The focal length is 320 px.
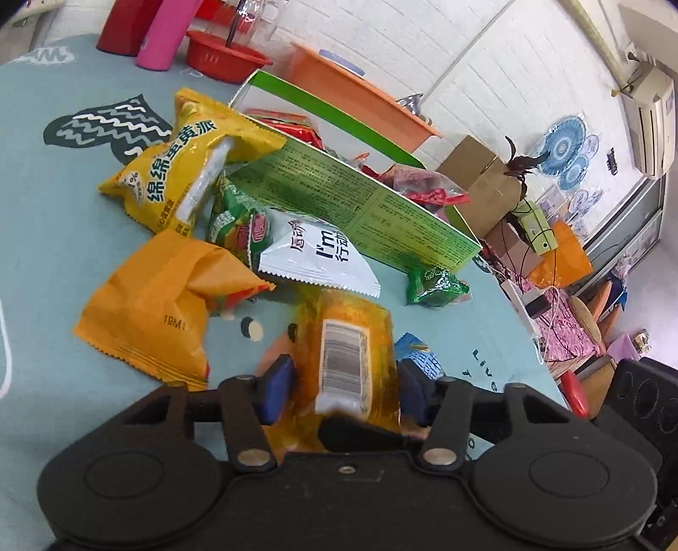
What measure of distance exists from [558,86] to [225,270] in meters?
1.176

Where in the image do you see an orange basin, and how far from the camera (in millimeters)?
(360,98), 427 millimeters

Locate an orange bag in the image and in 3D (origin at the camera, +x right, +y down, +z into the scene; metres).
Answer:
[161, 305], at (-0.070, 0.006, 0.103)

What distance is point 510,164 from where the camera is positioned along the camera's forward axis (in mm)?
811

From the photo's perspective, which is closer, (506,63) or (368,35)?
(368,35)

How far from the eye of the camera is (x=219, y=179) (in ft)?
0.540

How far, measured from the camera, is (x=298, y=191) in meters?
0.225

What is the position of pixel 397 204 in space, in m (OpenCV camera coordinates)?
(0.040, -0.069, 0.246)

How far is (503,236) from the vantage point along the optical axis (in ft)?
3.142

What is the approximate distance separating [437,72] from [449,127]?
18.5cm

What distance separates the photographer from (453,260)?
0.305m

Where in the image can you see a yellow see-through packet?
(343,364)

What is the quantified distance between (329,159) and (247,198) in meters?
0.071

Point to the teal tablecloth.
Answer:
[51,221]

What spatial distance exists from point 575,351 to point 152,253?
1.391 m

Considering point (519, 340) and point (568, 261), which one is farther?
point (568, 261)

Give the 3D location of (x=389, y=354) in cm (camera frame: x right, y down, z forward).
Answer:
(2.0, 3.1, 14.7)

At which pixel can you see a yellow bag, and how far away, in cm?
(178,169), 13.6 cm

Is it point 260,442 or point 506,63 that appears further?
point 506,63

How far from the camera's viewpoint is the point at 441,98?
2.323ft

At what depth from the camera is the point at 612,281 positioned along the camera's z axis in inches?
83.01

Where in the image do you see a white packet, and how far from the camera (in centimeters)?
(318, 254), 17.8 centimeters

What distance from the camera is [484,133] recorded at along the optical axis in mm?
831
